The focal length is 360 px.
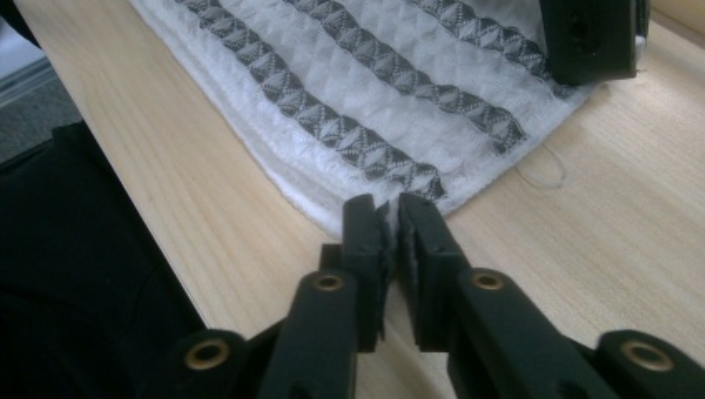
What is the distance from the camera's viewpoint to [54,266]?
20.8 centimetres

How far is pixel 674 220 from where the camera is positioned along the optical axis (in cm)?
11.3

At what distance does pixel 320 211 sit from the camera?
101 mm

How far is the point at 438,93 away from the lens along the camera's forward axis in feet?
0.394

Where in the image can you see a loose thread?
(539, 173)

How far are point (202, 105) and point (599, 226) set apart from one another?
0.479 feet

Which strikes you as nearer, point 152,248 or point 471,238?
point 471,238

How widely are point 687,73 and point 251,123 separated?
166mm

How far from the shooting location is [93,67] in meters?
0.153

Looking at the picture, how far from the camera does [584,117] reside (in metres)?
0.131

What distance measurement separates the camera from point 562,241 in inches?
4.39

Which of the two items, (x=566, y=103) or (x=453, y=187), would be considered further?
(x=566, y=103)

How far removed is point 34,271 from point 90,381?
7.6cm

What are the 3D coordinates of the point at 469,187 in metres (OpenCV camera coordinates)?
(0.034, -0.004, 0.105)

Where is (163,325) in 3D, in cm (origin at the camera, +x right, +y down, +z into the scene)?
(-10.2, 6.8, 19.5)

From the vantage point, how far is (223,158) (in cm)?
13.0

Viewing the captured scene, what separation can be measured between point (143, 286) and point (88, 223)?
2.26 inches

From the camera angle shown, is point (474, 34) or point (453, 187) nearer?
point (453, 187)
